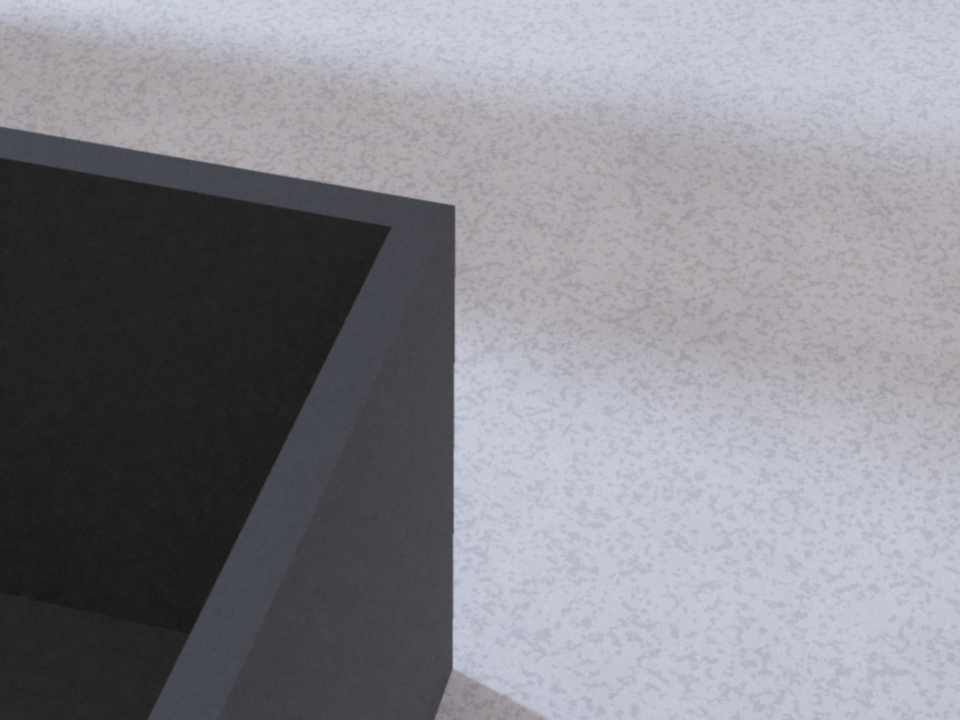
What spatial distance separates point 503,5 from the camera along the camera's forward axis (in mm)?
606

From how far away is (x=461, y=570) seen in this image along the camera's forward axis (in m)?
0.432

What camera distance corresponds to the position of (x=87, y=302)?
0.358 metres

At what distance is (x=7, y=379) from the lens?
0.377 meters

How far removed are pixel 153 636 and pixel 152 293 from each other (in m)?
0.093

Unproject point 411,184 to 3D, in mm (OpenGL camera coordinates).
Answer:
(-19, 47, -537)

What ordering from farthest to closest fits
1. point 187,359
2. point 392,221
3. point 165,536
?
point 165,536
point 187,359
point 392,221

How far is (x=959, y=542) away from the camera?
0.441 metres

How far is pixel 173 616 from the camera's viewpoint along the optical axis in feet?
1.350

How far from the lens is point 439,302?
0.334 meters

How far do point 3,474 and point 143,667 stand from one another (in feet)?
0.161

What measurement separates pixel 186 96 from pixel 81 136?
0.110 feet

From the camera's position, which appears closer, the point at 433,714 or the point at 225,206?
the point at 225,206

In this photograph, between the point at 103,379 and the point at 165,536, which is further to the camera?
the point at 165,536

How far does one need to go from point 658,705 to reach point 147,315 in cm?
13.3

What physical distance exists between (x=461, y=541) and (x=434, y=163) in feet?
0.465

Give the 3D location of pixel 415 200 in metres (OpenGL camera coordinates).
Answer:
(-0.011, 0.027, -0.333)

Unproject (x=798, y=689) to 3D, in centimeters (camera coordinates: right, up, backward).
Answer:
(6.6, -6.8, -40.9)

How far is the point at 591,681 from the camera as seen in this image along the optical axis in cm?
41.0

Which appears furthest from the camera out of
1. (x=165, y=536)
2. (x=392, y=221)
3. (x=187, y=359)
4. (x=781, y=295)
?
(x=781, y=295)

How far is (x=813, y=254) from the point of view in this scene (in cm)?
51.7

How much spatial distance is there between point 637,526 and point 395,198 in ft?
0.447
